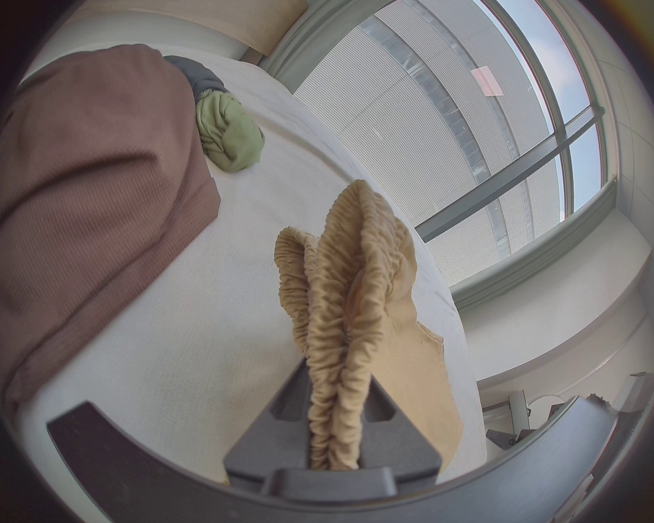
Question: From the camera's point of view, is the spot at (421,224) or the spot at (446,127) farther away? Return JSON.
Answer: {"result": "spot at (421,224)"}

Question: Tell me how far into the scene the spot at (489,252) sits, measured from the camera. Answer in inches. No need to be exact. Return JSON.
Answer: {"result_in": 50}

Question: Which is closer: the spot at (324,140), the spot at (258,105)? Return JSON.
Answer: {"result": "spot at (258,105)"}

